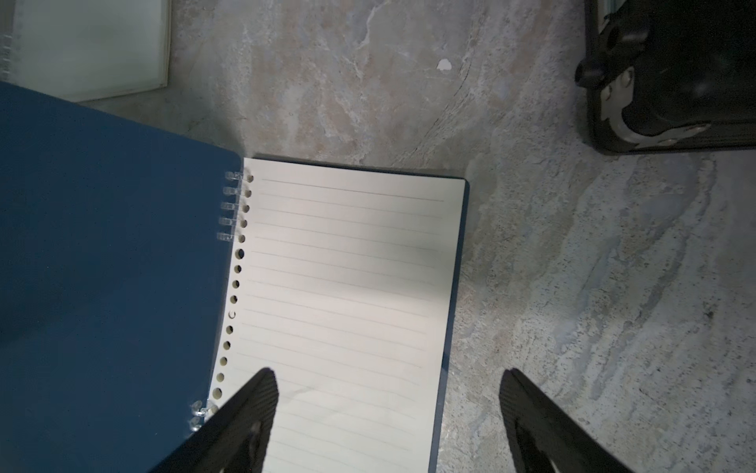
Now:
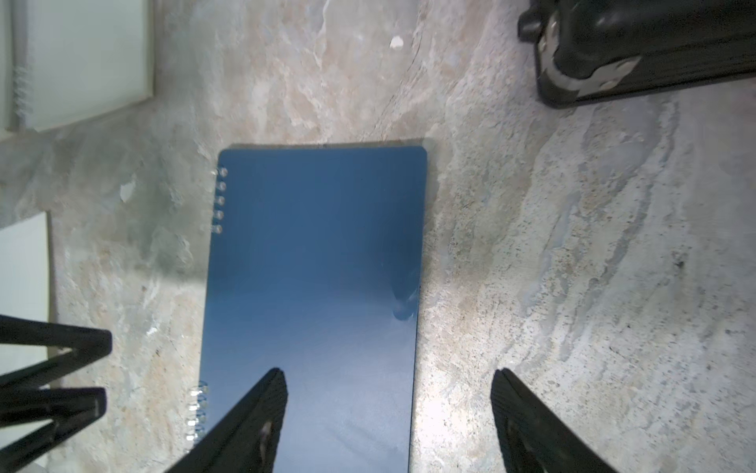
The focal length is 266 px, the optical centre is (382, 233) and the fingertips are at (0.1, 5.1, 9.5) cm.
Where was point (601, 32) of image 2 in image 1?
[689, 99]
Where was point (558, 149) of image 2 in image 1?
[602, 192]
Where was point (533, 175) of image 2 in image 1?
[575, 216]
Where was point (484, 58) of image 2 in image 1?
[534, 93]
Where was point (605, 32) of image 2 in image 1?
[695, 100]
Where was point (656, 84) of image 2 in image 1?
[704, 145]
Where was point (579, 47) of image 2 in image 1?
[657, 108]
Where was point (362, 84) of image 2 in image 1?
[406, 103]
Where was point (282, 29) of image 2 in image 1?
[321, 33]
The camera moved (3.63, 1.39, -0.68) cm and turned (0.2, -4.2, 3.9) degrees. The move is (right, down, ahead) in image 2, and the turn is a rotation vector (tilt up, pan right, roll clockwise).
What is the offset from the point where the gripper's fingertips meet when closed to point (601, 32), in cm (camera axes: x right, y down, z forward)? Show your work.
Match in image 1: (689, 99)
Lens distortion: small
With the camera's turn undone = (689, 99) rotated by (-0.2, 4.2, -3.9) degrees = (727, 65)
Shift in x = 727 − 601 = 126 px
Pixels from centre = 727 − 382 = 345 px
Depth = (focal length × move right − pixels from centre × move ahead) / shift = (266 × 3.63 − 345 × (-0.68)) / 126 = (965.58 − (-234.6)) / 126 = 1200.18 / 126 = 9.5 cm
Right of the camera ≈ 7.8 cm
Down from the camera ≈ -6.7 cm
From the fingertips = (right, down, depth) − fingertips = (7.8, -6.7, 9.5) − (0.1, 5.1, 9.5) = (7.7, -11.8, 0.0) cm
Between the fingers? no
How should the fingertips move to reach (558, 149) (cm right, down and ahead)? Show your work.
Match in image 1: (602, 192)
Lens distortion: small
With the camera's turn undone = (602, 192) rotated by (-0.2, 4.2, -3.9) degrees = (633, 174)
Shift in x = 633 − 558 = 75 px
Pixels from centre = 633 − 382 = 251 px
Depth = (focal length × move right − pixels from centre × move ahead) / shift = (266 × 3.63 − 251 × (-0.68)) / 75 = (965.58 − (-170.68)) / 75 = 1136.26 / 75 = 15.2 cm
Right of the camera ≈ 10.1 cm
Down from the camera ≈ -4.5 cm
From the fingertips = (right, down, depth) − fingertips = (10.1, -4.5, 15.2) − (0.1, 5.1, 9.5) = (10.0, -9.6, 5.7) cm
Between the fingers? no
